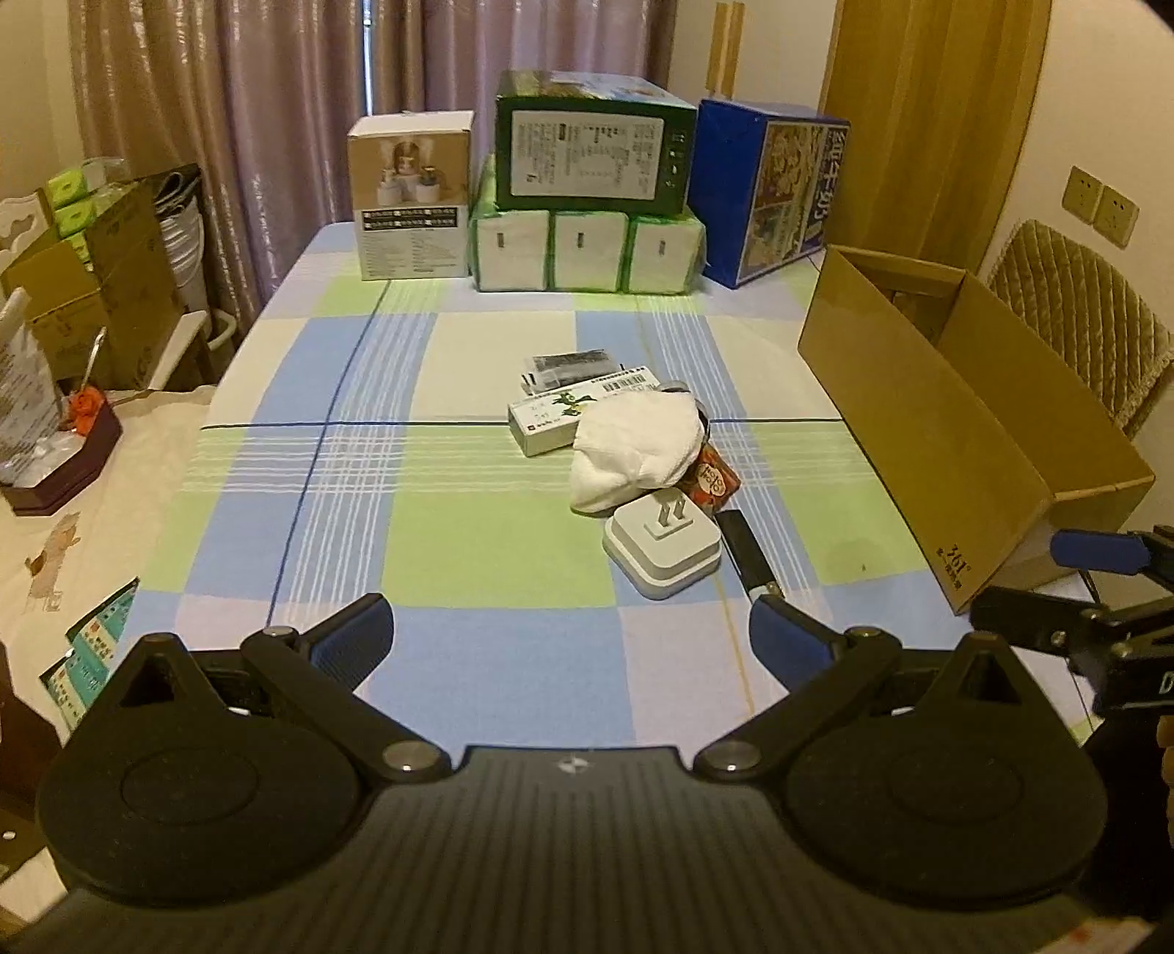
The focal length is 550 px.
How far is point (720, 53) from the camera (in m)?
0.886
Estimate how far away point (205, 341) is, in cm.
121.7
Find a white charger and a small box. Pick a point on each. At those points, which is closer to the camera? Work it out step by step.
White charger: pixel (662, 541), depth ≈ 33.9 cm
Small box: pixel (764, 173), depth ≈ 54.3 cm
Depths: 33.9 < 54.3
Closer: white charger
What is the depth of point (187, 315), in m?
1.160
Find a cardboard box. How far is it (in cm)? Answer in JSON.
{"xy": [992, 448], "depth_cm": 29.1}
